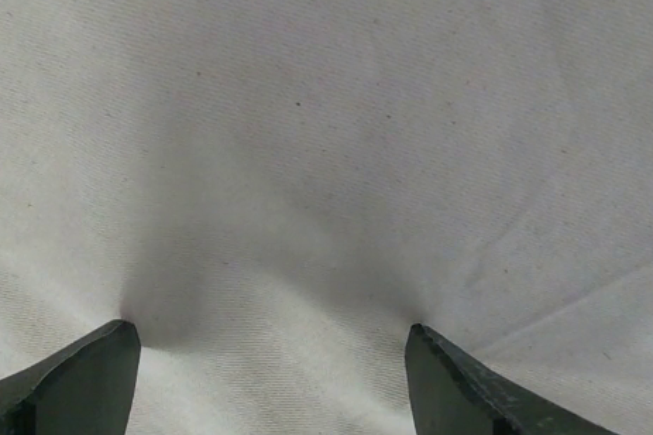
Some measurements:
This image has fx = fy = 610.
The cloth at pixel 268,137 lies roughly 5.0 cm from the fingertips.
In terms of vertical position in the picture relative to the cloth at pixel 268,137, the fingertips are further down.
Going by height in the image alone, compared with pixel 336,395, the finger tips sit higher.
